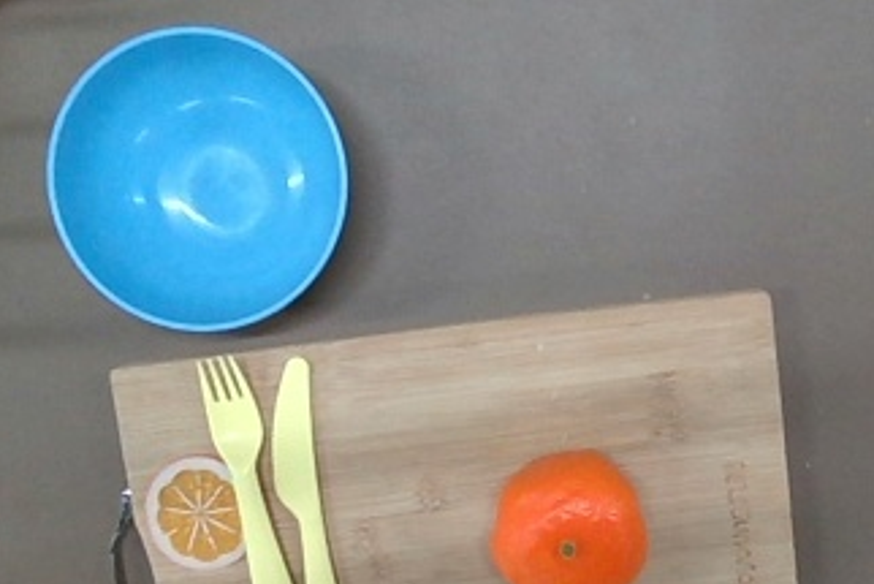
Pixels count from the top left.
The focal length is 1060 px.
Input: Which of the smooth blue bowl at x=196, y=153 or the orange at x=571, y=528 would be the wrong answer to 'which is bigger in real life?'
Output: the orange
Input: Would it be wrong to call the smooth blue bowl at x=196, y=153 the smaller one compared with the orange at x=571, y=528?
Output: yes
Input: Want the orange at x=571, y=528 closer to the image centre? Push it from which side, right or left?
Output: right
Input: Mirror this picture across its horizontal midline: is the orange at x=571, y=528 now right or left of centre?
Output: right
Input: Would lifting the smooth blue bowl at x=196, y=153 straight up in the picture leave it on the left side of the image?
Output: yes
